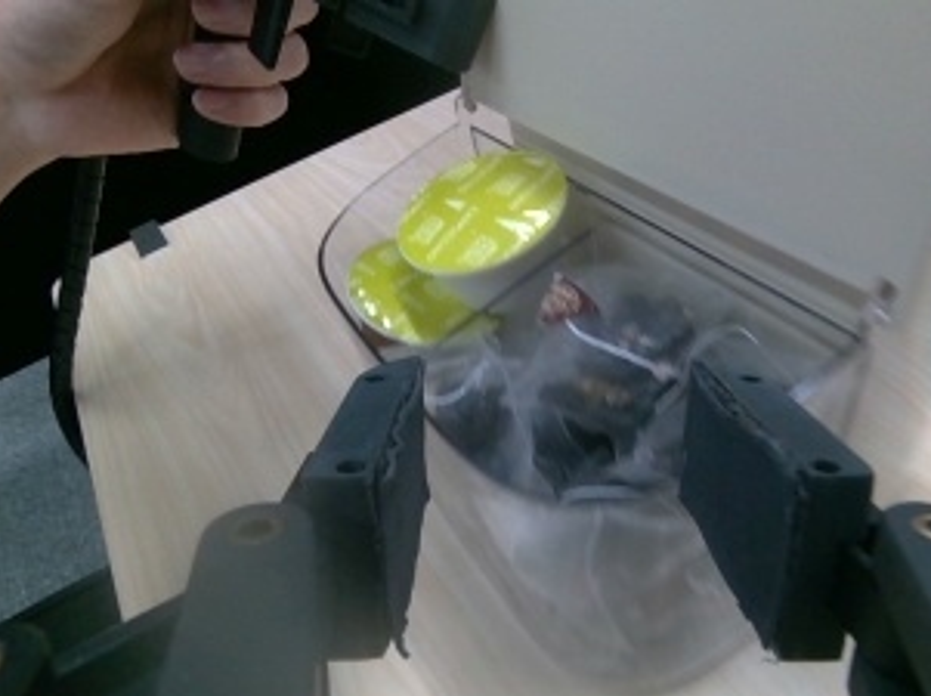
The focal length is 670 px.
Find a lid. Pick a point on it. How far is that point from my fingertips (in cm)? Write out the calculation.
Where the fingertips would meet: pixel (550, 409), depth ~ 11.2 cm
Lid: pixel (480, 214), depth ~ 19.9 cm
Forward = object depth - fingertip depth = 19.9 - 11.2 = 8.7 cm
Right of the fingertips ~ -1.4 cm
Down from the fingertips ~ -5.3 cm
Distance = sqrt(forward**2 + right**2 + down**2) = sqrt(8.7**2 + (-1.4)**2 + (-5.3)**2) = 10.3 cm
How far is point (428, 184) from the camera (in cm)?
22.4
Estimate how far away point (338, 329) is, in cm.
36.6
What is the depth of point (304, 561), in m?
0.064
